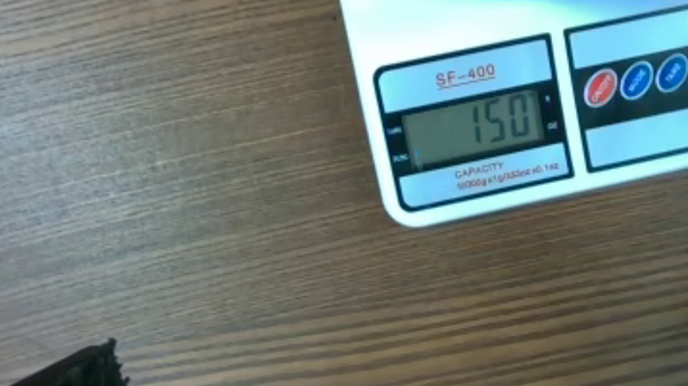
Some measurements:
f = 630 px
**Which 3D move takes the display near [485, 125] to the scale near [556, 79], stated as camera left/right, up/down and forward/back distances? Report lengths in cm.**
right 2.7, up 1.7, back 0.1

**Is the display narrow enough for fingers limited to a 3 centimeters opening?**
yes

